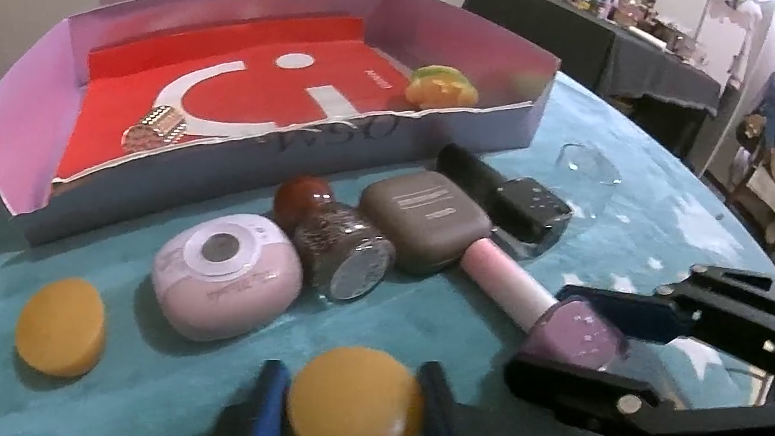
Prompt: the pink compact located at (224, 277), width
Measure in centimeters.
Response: About 4.9 cm.

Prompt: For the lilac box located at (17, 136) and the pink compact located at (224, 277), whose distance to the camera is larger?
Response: The lilac box.

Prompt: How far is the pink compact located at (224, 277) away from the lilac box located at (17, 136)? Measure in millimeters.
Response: About 148 mm.

